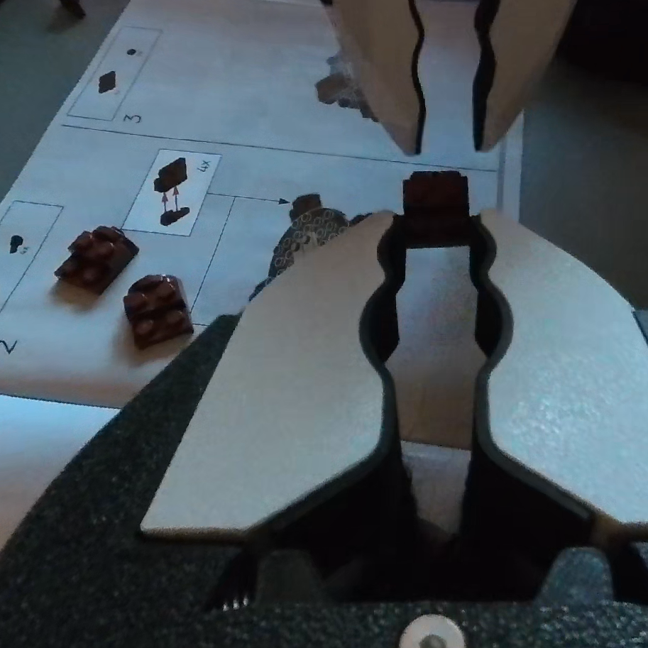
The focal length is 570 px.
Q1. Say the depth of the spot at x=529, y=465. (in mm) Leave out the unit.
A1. 68

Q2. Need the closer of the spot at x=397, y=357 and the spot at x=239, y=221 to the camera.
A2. spot at x=397, y=357

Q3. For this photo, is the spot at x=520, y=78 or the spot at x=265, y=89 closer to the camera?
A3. spot at x=520, y=78

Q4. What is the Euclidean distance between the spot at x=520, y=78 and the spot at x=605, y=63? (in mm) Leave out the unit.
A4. 78

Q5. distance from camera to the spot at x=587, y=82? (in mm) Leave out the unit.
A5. 208

